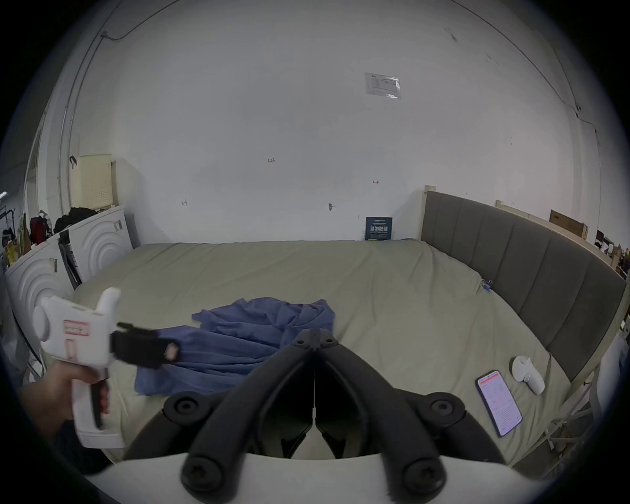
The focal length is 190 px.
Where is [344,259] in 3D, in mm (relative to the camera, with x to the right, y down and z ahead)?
(125, 29, 800)

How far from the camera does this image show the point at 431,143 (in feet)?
2.92

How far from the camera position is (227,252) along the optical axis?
2.983 ft

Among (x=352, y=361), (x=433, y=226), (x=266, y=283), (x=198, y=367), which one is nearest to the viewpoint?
(x=352, y=361)

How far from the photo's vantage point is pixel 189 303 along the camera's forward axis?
1.650 feet

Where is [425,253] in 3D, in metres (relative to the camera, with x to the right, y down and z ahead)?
(0.524, 0.007, 0.788)

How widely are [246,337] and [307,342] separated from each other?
1.152 feet

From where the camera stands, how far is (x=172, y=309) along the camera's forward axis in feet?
1.52

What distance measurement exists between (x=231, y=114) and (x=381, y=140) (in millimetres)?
897

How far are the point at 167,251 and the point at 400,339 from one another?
1.25 metres

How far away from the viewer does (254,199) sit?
1.04 m

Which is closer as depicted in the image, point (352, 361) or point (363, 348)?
point (352, 361)

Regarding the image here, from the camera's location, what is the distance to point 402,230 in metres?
1.12

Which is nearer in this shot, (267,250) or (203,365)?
(203,365)

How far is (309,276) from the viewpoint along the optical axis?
66.8 cm

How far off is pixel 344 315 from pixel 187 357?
15.53 inches

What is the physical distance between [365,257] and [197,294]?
0.69 m

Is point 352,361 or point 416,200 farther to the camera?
point 416,200

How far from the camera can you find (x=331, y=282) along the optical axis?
24.84 inches

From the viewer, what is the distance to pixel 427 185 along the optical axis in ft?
3.27

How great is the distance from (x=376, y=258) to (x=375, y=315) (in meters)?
0.37

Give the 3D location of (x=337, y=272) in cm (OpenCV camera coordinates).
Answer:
(8.5, 7.5, 69.0)

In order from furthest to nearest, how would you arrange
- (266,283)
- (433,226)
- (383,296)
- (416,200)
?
(416,200)
(433,226)
(266,283)
(383,296)
